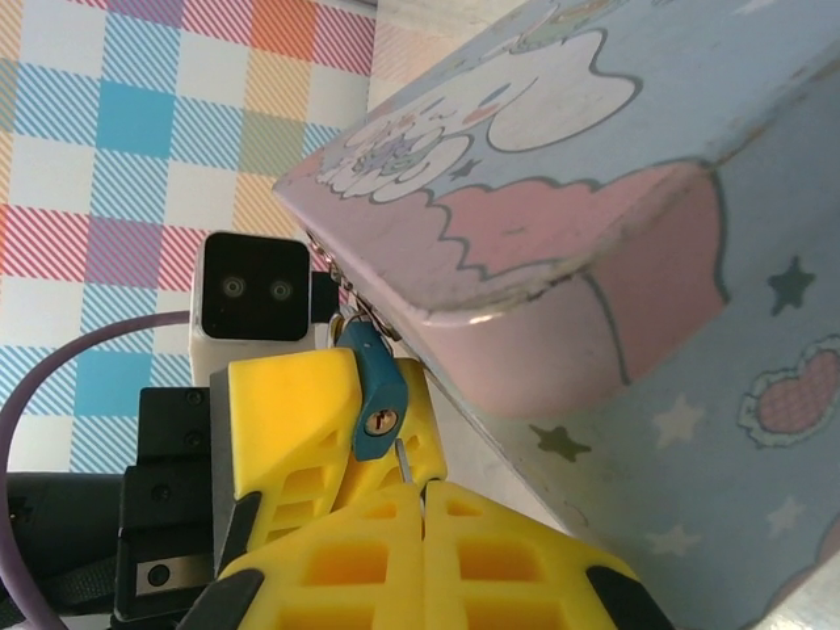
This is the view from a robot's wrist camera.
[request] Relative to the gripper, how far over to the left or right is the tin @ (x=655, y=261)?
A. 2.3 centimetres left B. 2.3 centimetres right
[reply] B. 2.3 centimetres right
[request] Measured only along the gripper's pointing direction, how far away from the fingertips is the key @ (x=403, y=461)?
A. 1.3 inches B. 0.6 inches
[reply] A. 1.3 inches
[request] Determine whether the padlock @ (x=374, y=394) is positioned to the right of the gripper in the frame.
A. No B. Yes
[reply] A. No
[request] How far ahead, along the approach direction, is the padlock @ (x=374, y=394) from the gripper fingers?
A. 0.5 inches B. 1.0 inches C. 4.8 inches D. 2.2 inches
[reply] B. 1.0 inches
